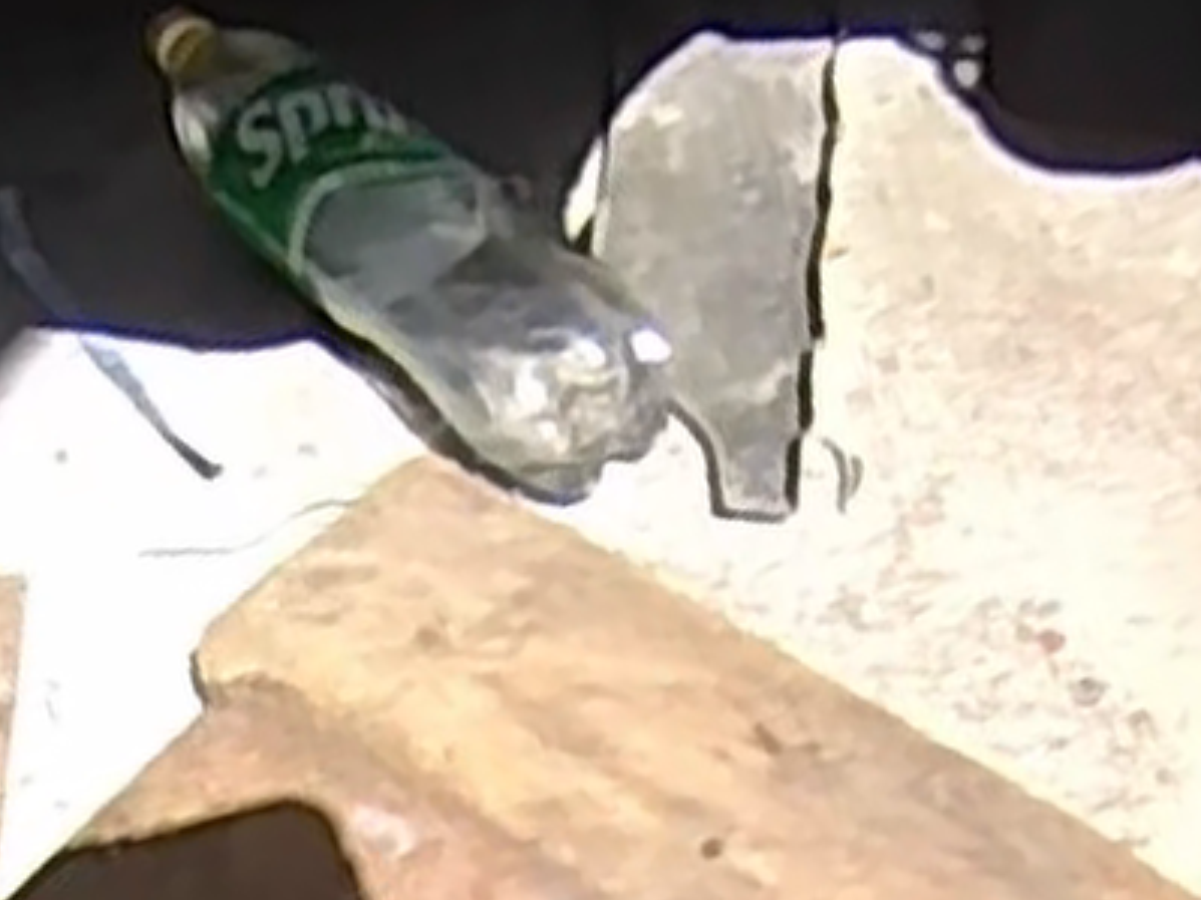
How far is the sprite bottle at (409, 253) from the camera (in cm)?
105.1
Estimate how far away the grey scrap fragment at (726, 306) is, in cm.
109.1
